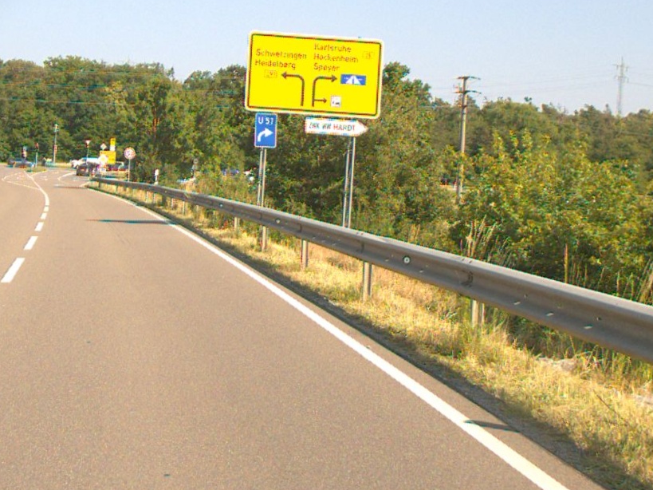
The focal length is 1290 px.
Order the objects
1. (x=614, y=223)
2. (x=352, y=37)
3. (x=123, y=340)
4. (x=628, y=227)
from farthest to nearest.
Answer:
(x=352, y=37) > (x=614, y=223) > (x=628, y=227) > (x=123, y=340)

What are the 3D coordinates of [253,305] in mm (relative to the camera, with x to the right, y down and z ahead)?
(-779, 611, 13857)

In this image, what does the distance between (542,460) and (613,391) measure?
3.19 m

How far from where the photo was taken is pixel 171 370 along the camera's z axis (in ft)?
30.9

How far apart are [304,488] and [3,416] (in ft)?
7.71

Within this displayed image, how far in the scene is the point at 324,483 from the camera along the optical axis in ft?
20.6

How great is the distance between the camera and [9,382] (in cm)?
872

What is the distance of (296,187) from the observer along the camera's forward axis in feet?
143

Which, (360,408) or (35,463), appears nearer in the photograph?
(35,463)

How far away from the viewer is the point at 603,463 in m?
6.92

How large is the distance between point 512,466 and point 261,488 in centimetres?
139

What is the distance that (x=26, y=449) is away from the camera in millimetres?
6916

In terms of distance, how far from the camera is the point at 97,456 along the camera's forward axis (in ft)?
22.0

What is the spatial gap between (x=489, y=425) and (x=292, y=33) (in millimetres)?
23288

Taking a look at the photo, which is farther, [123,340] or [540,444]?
[123,340]

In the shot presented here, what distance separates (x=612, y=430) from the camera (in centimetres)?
761

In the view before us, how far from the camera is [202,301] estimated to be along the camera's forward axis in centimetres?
1410

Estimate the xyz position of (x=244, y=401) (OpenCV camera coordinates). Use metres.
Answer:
(-0.53, 0.95, 8.29)

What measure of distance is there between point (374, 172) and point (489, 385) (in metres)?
27.5

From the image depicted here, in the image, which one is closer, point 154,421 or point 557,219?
point 154,421

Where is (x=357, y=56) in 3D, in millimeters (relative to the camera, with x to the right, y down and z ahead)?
(738, -4233, 30422)

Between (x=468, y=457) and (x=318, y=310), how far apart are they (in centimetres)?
651

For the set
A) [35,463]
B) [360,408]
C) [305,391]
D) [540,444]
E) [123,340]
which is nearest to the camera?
[35,463]
